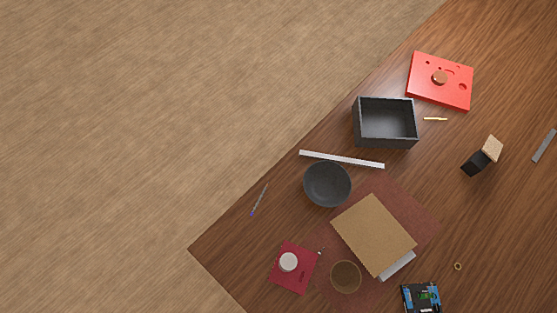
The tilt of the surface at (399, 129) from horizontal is 0 deg.
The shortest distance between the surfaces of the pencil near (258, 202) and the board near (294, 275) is 11.1 cm.
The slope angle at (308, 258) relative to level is 0 deg.
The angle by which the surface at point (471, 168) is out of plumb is 1 deg.
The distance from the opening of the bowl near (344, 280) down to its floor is 3.1 cm.
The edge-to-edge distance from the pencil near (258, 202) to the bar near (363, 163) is 12.3 cm.
